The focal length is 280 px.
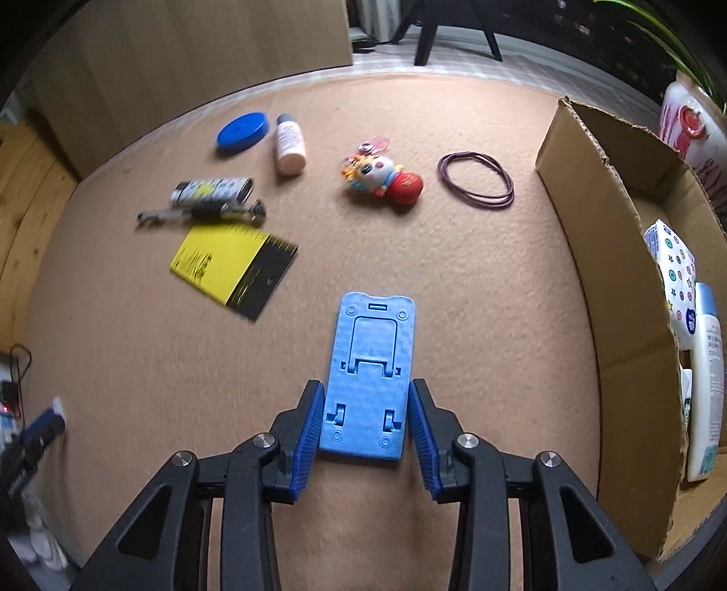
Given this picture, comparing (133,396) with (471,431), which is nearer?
(471,431)

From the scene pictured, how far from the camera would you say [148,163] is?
224mm

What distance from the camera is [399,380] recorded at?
0.122m

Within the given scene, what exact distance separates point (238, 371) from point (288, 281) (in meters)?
0.056

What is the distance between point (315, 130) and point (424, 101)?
102 millimetres

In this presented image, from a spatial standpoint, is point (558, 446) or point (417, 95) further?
point (417, 95)

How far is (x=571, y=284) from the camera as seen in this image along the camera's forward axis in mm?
132

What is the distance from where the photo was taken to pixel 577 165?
0.107 meters

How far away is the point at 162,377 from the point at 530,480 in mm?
194

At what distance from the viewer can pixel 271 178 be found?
0.177 m

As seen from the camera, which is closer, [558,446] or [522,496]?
[522,496]

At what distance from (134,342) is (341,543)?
18.6cm

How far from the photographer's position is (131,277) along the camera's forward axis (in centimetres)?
17.0

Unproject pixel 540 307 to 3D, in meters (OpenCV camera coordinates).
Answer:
(0.094, -0.005, 0.130)

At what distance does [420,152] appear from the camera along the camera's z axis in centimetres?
17.1

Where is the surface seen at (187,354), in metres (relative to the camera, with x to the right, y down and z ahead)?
(-0.106, 0.023, 0.143)

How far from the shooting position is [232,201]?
0.540 feet
